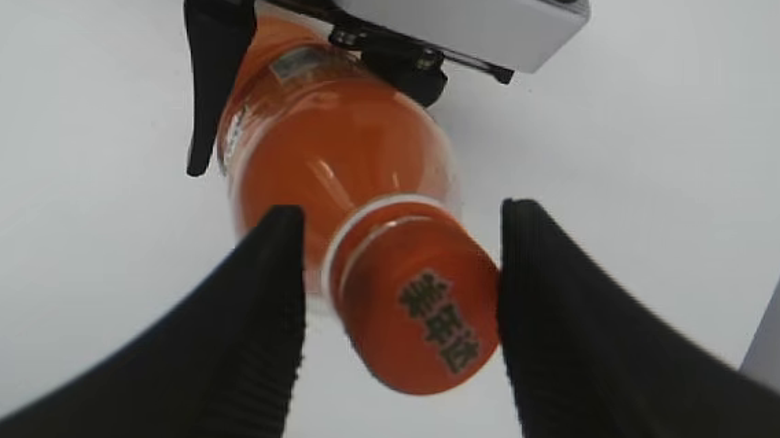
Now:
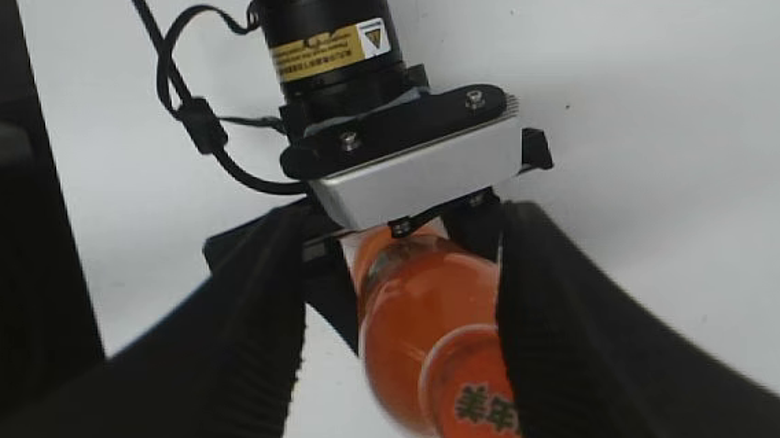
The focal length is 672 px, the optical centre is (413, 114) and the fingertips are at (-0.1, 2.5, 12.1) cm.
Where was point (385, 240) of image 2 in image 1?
[312, 37]
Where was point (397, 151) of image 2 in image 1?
out of view
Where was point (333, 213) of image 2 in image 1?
out of view
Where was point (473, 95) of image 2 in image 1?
out of view
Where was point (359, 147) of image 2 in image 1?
out of view
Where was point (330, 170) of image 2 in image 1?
out of view
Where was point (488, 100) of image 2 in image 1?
out of view
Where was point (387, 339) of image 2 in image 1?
[301, 153]
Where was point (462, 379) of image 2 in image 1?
[426, 261]
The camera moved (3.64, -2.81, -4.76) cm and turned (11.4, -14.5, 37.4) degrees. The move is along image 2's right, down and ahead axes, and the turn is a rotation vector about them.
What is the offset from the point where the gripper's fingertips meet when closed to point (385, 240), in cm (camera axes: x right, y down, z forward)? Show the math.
Match in image 1: (312, 37)
Lens distortion: small
With the camera's turn undone = (312, 37) rotated by (-11.4, 14.5, -37.4) degrees = (488, 186)
Parallax in x = 488 − 385 = 103 px
Pixels from centre = 488 − 413 = 75 px
Depth = (focal length × move right − pixels from centre × move ahead) / parallax = (672 × 3.64 − 75 × (-4.76)) / 103 = (2446.08 − (-357)) / 103 = 2803.08 / 103 = 27.2 cm
Right of the camera = (x − centre x) × depth / focal length = (385 − 413) × 27.2 / 672 = -1.1 cm
Down from the camera = (y − centre y) × depth / focal length = (240 − 114) × 27.2 / 672 = 5.1 cm
From the fingertips = (right, down, depth) − fingertips = (-1.1, 5.1, 27.2) − (-0.1, 2.5, 12.1) = (-1.0, 2.6, 15.1) cm
Between the fingers? no
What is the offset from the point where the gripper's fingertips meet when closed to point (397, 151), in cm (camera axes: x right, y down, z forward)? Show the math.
Match in image 1: out of view, so can't triangulate
Depth by eye ≈ 20.3 cm
Right of the camera = (x − centre x) × depth / focal length = (397 − 413) × 20.3 / 672 = -0.5 cm
Down from the camera = (y − centre y) × depth / focal length = (151 − 114) × 20.3 / 672 = 1.1 cm
From the fingertips = (right, down, depth) − fingertips = (-0.5, 1.1, 20.3) − (-0.1, 2.5, 12.1) = (-0.4, -1.4, 8.2) cm
Between the fingers? no
